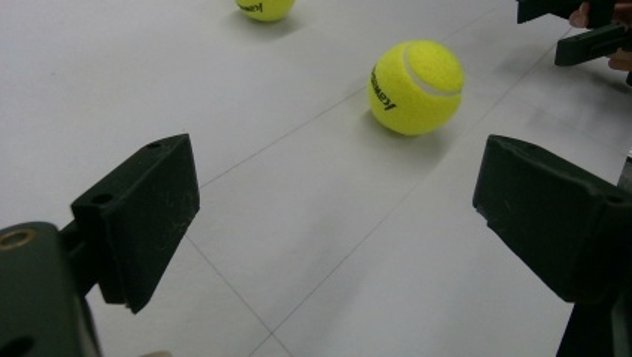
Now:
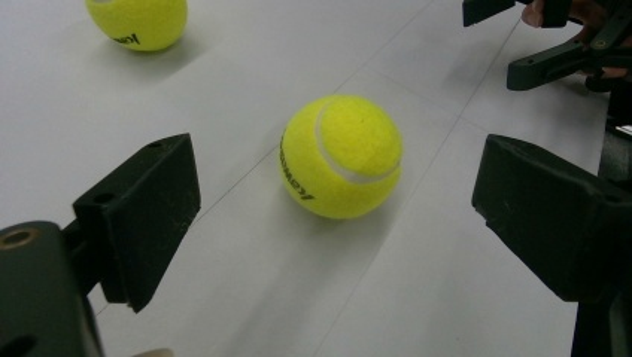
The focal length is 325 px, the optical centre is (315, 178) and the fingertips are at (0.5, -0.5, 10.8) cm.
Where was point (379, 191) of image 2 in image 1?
[445, 105]
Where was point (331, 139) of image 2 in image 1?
[415, 60]
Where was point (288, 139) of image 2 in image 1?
[380, 65]
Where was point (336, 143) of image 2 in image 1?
[418, 63]
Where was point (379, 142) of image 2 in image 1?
[449, 67]
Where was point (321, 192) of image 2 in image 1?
[402, 100]
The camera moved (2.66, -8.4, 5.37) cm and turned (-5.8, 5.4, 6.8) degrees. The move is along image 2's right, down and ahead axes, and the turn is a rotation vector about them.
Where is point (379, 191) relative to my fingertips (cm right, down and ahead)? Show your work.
Same point in image 1: (445, 105)
Lens distortion: small
With the camera's turn undone = (445, 105) rotated by (5.8, -5.4, -6.8) degrees = (403, 59)
Parallax in y = 59 - 191 = -132 px
Pixels from centre = 59 - 178 = -119 px
Depth = (focal length * move down - pixels from centre * move ahead) / parallax = (325 * (-8.4) - (-119) * 5.37) / (-132) = (-2730 - (-639.03)) / (-132) = -2090.97 / (-132) = 15.8 cm
Right of the camera = (x - centre x) * depth / focal length = (379 - 315) * 15.8 / 325 = 3.1 cm
Down from the camera = (y - centre y) * depth / focal length = (191 - 178) * 15.8 / 325 = 0.6 cm
From the fingertips = (right, down, depth) - fingertips = (3.1, 0.6, 15.8) - (0.5, -0.5, 10.8) = (2.6, 1.1, 5.0) cm
Would closing now pinch that exact spot? no
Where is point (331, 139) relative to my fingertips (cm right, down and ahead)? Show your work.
Same point in image 1: (415, 60)
Lens distortion: small
With the camera's turn undone = (415, 60) rotated by (5.8, -5.4, -6.8) degrees = (369, 15)
Parallax in y = 15 - 139 = -124 px
Pixels from centre = 15 - 178 = -163 px
Depth = (focal length * move down - pixels from centre * move ahead) / parallax = (325 * (-8.4) - (-163) * 5.37) / (-124) = (-2730 - (-875.31)) / (-124) = -1854.69 / (-124) = 15.0 cm
Right of the camera = (x - centre x) * depth / focal length = (331 - 315) * 15.0 / 325 = 0.7 cm
Down from the camera = (y - centre y) * depth / focal length = (139 - 178) * 15.0 / 325 = -1.8 cm
From the fingertips = (right, down, depth) - fingertips = (0.7, -1.8, 15.0) - (0.5, -0.5, 10.8) = (0.2, -1.3, 4.2) cm
Would closing now pinch that exact spot? no
